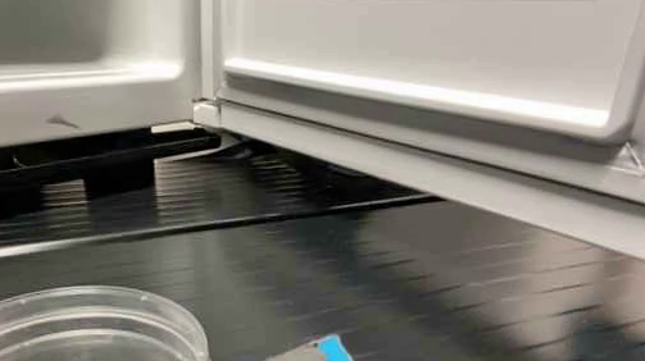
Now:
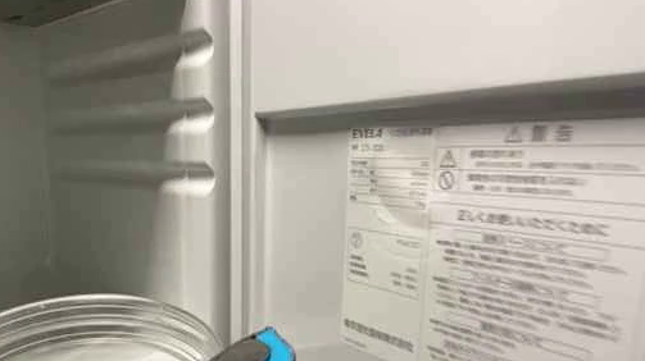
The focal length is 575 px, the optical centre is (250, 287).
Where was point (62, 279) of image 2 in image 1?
[18, 22]
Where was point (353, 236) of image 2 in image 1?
out of view
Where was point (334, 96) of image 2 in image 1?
out of view
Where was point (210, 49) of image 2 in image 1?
out of view
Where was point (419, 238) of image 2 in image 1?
out of view
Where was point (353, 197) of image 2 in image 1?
out of view
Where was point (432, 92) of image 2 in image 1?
out of view
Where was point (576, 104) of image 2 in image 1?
out of view
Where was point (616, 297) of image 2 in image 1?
out of view
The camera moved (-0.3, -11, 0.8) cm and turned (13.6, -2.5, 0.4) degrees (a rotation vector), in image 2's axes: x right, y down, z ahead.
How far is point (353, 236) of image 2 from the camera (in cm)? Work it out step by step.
Same point in image 1: out of view, so can't triangulate
Estimated depth ≈ 31.1 cm
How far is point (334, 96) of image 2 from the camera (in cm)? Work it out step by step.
Same point in image 1: out of view, so can't triangulate
Estimated depth ≈ 30.6 cm
